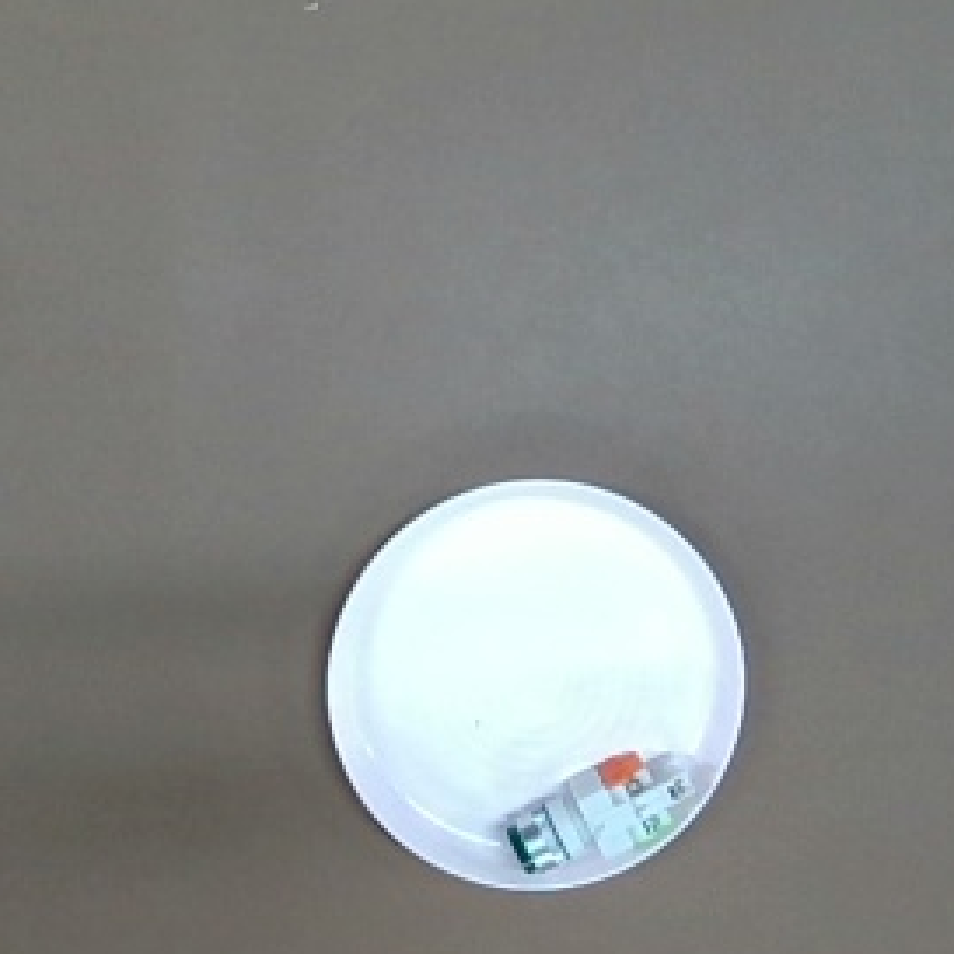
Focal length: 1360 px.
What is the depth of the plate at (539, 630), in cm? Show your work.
Real span ≈ 18.3 cm
Opposite edges: (330, 684), (742, 684)
Span in pixels = 742 - 330 = 412 px
Distance = focal length · real span / span in pixels = 1360 · 18.3 / 412 = 60.4 cm
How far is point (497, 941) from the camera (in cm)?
63.0
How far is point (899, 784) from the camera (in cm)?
62.0
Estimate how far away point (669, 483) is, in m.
0.60
